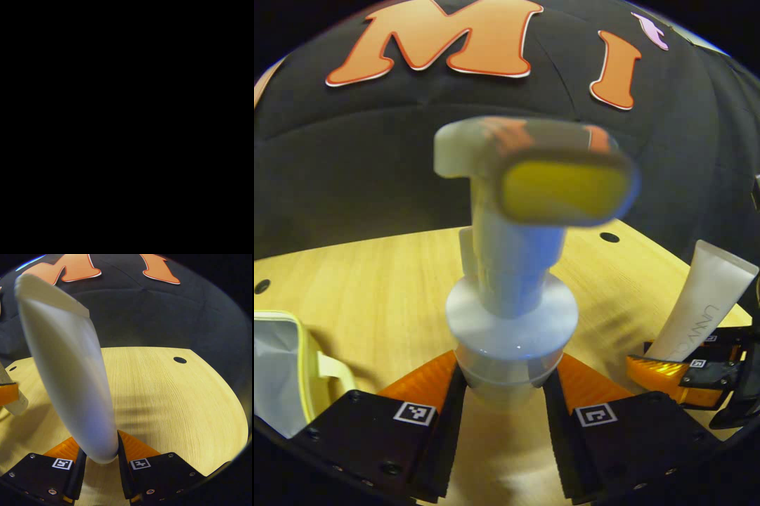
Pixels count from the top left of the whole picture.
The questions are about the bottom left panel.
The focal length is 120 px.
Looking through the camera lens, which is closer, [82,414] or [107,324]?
[82,414]

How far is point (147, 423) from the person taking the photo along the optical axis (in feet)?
0.64

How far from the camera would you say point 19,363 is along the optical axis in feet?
1.49

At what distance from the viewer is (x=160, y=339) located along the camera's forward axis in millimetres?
534

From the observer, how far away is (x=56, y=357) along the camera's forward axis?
4.9 cm

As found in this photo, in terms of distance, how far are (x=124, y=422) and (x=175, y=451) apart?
0.12 m

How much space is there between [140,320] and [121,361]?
0.26m

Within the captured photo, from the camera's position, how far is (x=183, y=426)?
0.617 feet

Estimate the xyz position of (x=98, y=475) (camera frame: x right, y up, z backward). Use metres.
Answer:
(-0.028, -0.154, -0.106)

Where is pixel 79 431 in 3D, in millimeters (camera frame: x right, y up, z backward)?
(-31, -41, -68)

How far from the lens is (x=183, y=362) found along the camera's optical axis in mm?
400

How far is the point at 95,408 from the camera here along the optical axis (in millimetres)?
70

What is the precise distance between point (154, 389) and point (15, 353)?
0.81 meters

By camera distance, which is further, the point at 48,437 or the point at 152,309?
the point at 152,309

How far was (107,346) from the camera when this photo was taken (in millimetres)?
535

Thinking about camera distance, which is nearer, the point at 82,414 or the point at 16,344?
the point at 82,414

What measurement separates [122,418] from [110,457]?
4.44 inches
